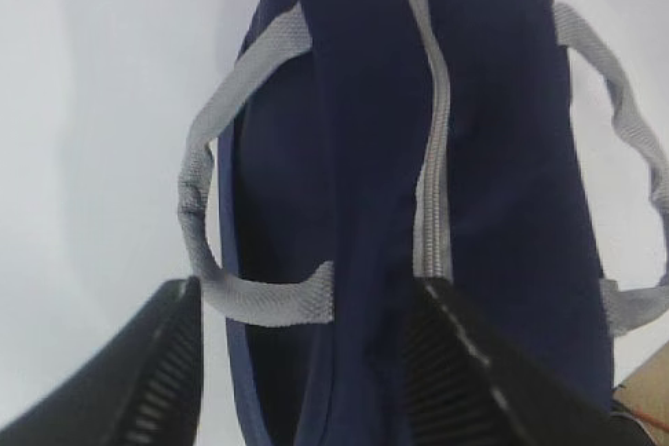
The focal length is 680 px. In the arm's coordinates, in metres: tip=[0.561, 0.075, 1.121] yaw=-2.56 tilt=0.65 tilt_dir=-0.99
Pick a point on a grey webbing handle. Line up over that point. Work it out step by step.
Grey webbing handle: at (631, 309)
Where the gripper would land: (295, 338)
Error right in the image ≈ 0.137 m
Error up in the image ≈ 0.012 m
Image right, in the arm's axes = (cos(yaw), sin(yaw)) = (cos(-2.56), sin(-2.56)) = (-0.836, -0.549)
Image up, in the arm's axes = (-sin(yaw), cos(yaw)) = (0.549, -0.836)
Move = error right · image right + error up · image up = 0.137 · (-0.836, -0.549) + 0.012 · (0.549, -0.836) = (-0.108, -0.085) m
New position = tip + move = (0.561, 0.075) + (-0.108, -0.085) = (0.453, -0.010) m
Length of the move = √((-0.108)² + (-0.085)²) = 0.137 m
Already lined up (within 0.02 m)? 0.137 ≥ 0.02, so no
